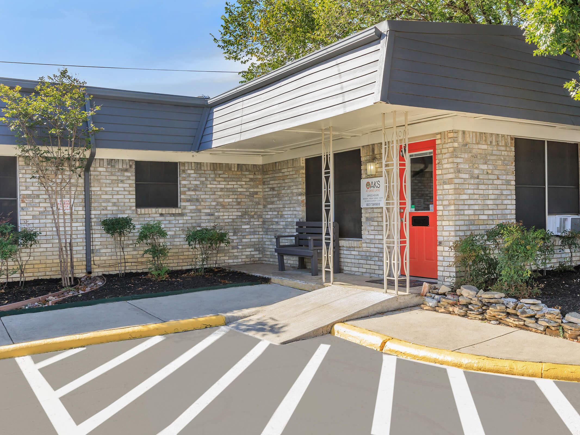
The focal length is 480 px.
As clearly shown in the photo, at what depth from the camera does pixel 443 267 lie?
26.8ft

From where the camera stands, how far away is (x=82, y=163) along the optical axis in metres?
10.6

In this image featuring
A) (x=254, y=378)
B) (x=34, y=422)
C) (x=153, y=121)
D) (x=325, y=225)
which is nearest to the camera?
(x=34, y=422)

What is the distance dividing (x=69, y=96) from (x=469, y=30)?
755 cm

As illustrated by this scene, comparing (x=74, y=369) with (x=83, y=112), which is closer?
(x=74, y=369)

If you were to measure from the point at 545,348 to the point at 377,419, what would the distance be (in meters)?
2.78

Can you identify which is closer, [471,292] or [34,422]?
[34,422]

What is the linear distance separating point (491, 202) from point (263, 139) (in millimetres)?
4650

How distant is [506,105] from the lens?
7.68 m

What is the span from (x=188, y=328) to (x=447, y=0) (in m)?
14.3

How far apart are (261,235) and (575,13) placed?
29.7 feet

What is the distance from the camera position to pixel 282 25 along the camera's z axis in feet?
73.3

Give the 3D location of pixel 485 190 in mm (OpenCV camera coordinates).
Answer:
(3488, -473, 8473)

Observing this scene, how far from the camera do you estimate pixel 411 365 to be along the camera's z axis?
17.4 feet

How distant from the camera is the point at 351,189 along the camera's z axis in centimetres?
1043

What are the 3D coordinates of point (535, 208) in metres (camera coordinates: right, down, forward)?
(4.81, -0.18, 9.31)

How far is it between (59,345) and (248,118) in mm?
5561

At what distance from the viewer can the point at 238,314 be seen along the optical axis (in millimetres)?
7409

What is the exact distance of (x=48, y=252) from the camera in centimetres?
1068

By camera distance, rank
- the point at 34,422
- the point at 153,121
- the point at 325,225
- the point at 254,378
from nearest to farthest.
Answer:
the point at 34,422 < the point at 254,378 < the point at 325,225 < the point at 153,121

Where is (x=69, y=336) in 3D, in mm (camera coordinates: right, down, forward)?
(-2864, 1554, 6197)

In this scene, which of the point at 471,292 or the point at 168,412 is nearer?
the point at 168,412

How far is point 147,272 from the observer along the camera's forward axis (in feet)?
37.9
